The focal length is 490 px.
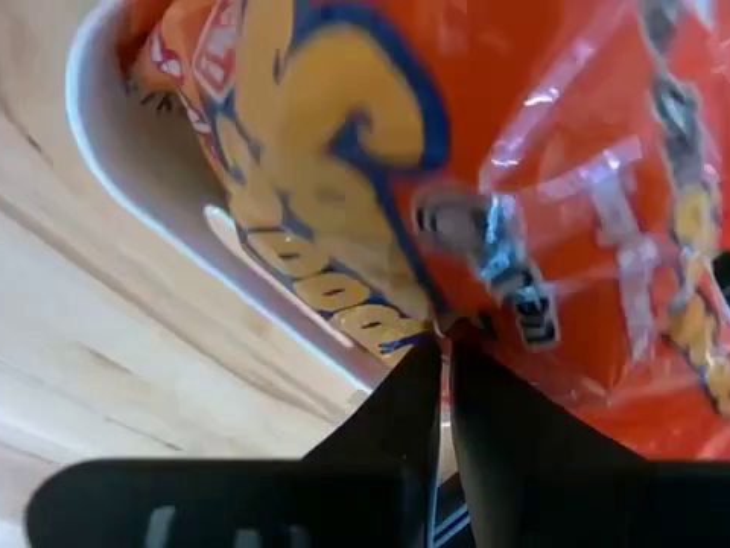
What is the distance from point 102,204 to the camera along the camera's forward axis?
0.163m

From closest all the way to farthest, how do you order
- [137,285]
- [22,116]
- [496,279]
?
[496,279] → [22,116] → [137,285]

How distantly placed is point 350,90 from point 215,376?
16.2cm

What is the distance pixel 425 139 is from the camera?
7.6 centimetres

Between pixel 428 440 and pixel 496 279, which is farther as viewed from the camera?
pixel 496 279

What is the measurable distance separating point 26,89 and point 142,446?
14.3 centimetres

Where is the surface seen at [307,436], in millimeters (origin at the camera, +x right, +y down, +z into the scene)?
(-27, 78, 242)

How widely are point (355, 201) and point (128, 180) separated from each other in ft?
0.352

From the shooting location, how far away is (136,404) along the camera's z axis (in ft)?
0.667

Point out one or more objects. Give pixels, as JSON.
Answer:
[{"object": "red packet", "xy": [546, 198]}]

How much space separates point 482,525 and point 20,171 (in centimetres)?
15.7

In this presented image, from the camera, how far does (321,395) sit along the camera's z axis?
23.1 centimetres

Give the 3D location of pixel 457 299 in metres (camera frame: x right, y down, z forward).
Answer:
(0.017, 0.005, 0.090)

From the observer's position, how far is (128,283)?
17.8cm

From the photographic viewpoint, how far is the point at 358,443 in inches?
2.46

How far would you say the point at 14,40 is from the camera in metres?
0.136

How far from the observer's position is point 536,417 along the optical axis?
0.068 meters
